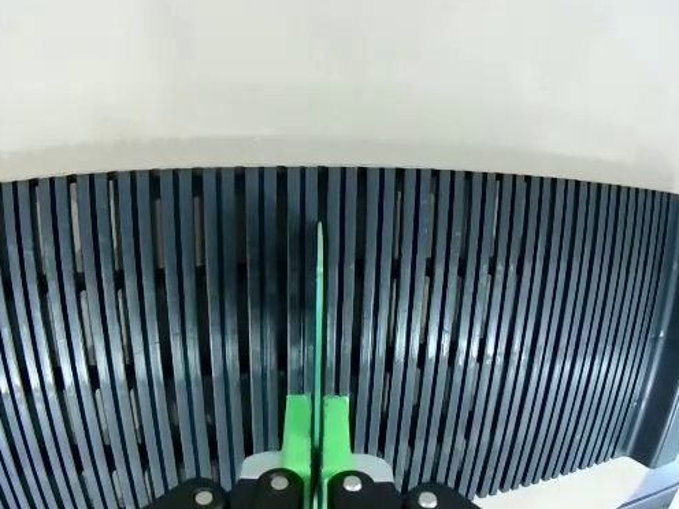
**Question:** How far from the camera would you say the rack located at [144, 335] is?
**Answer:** Roughly 7 in from the viewpoint.

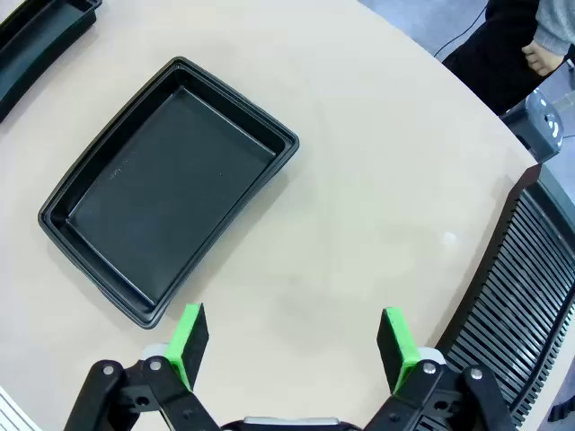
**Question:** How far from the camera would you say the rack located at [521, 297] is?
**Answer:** Roughly 11 in from the viewpoint.

